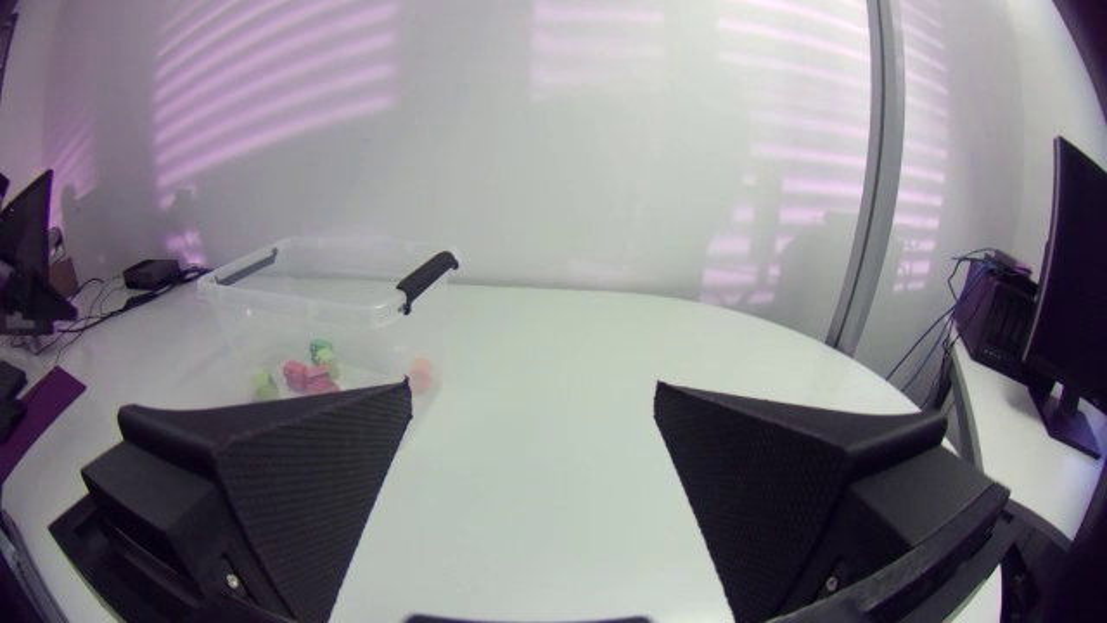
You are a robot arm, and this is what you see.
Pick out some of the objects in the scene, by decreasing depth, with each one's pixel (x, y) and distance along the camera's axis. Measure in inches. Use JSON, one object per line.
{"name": "green candy", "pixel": [265, 388], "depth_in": 15.1}
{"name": "red candy", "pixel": [294, 372], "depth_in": 13.8}
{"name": "clear plastic bin", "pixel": [300, 315], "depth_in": 11.4}

